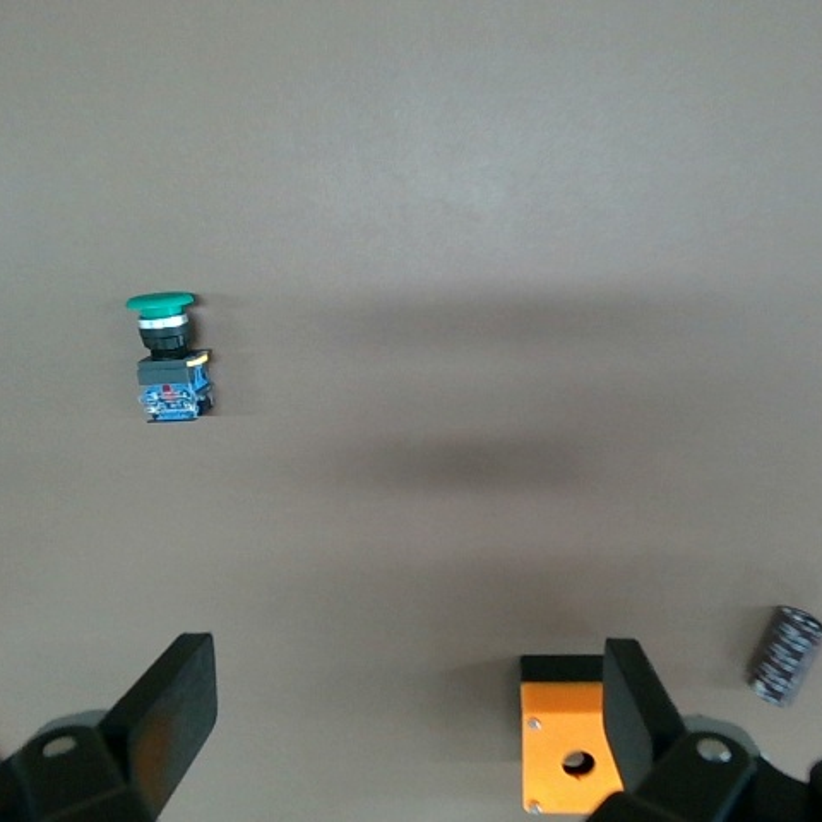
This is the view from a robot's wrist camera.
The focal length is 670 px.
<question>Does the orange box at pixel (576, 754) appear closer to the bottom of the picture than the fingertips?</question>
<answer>yes</answer>
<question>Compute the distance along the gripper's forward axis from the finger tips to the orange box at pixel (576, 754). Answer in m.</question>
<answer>0.249</answer>
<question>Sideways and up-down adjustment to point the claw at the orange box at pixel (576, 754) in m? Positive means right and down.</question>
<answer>(+0.090, +0.196)</answer>
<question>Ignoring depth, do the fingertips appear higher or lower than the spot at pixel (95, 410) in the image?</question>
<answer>lower</answer>
